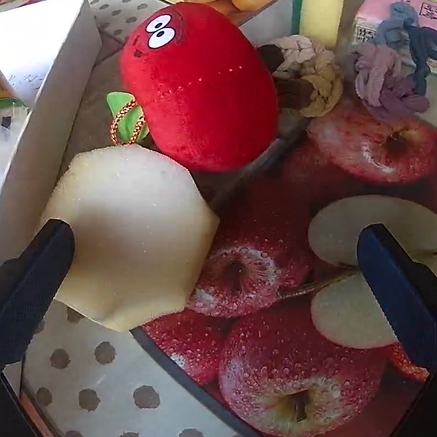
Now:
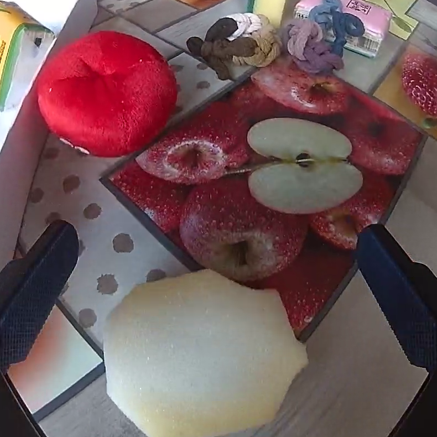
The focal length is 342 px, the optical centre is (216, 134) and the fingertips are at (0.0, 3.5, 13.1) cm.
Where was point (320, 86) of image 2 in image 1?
[398, 135]
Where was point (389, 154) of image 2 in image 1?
out of view
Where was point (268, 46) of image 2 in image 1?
[328, 87]
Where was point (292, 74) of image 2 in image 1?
[360, 121]
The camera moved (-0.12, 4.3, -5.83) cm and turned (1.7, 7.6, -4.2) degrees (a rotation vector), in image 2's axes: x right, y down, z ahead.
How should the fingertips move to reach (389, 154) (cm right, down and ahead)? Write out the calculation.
In image 1: out of view, so can't triangulate
Depth by eye: about 18.2 cm
Right of the camera: about 10.2 cm
Down from the camera: about 1.1 cm
Offset = (right, down, depth) - fingertips = (10.2, 1.1, 18.2) - (0.0, 3.5, 13.1) = (10.2, -2.4, 5.1) cm
Between the fingers? no
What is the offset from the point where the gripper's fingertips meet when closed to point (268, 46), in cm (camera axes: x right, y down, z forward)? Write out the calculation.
In image 1: (328, 87)
Lens distortion: small
Corrected for the turn = (328, 87) rotated by (-1.7, -7.6, 4.2) degrees = (282, 105)
Parallax in y = 105 - 46 = 59 px
Pixels from centre = 105 - 134 = -29 px
Depth = (focal length * move down - pixels from centre * move ahead) / parallax = (342 * 4.3 - (-29) * (-5.83)) / 59 = (1470.6 - 169.07) / 59 = 1301.53 / 59 = 22.1 cm
Right of the camera: about 3.5 cm
Down from the camera: about -5.9 cm
Offset = (right, down, depth) - fingertips = (3.5, -5.9, 22.1) - (0.0, 3.5, 13.1) = (3.5, -9.4, 9.0) cm
Between the fingers? no
